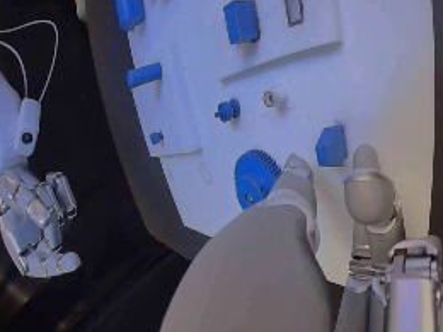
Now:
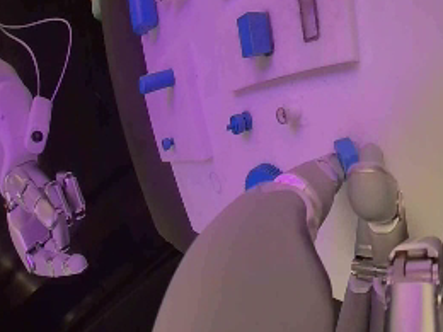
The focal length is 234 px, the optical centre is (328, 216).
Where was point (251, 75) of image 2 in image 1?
[238, 62]
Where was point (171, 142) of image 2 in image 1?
[159, 135]
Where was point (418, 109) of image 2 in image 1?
[400, 86]
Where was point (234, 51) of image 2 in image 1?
[221, 40]
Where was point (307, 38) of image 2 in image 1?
[292, 22]
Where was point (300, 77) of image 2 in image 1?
[286, 61]
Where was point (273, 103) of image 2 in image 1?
[260, 88]
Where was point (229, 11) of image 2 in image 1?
[215, 0]
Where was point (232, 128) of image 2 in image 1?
[220, 116]
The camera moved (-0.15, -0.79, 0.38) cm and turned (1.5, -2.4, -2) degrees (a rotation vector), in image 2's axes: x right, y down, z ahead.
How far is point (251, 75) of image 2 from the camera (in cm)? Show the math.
Same point in image 1: (238, 62)
Lens distortion: too large to triangulate
Estimated depth ≈ 16.1 cm
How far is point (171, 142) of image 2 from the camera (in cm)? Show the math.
Same point in image 1: (159, 135)
Lens distortion: too large to triangulate
Estimated depth ≈ 25.7 cm
